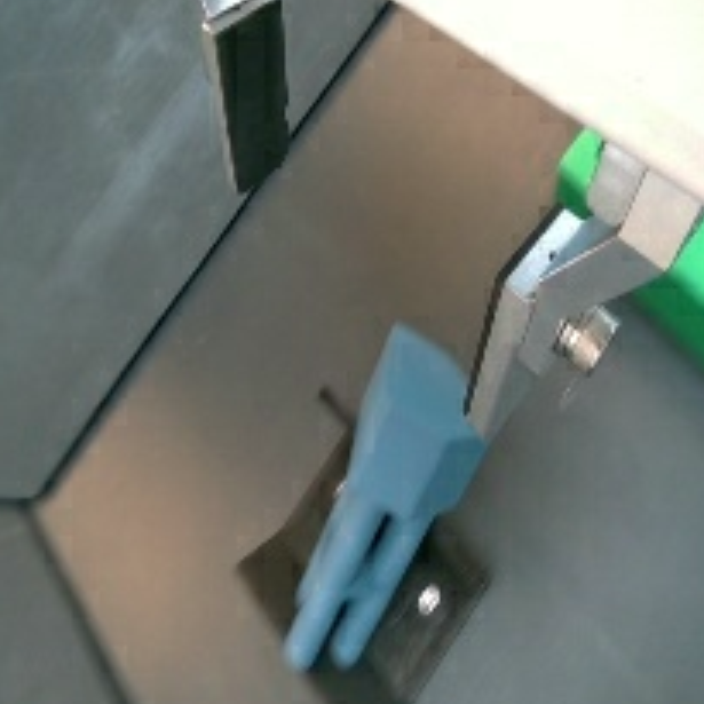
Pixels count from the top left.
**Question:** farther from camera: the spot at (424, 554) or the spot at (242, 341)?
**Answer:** The spot at (242, 341)

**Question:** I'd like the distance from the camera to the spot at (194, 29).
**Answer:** 41.1cm

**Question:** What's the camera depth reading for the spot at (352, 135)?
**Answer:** 43.7cm

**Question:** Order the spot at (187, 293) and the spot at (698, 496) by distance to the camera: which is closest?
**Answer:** The spot at (698, 496)

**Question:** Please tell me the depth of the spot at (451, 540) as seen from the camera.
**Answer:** 29.1cm

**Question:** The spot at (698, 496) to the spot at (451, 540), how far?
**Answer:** 15.2cm

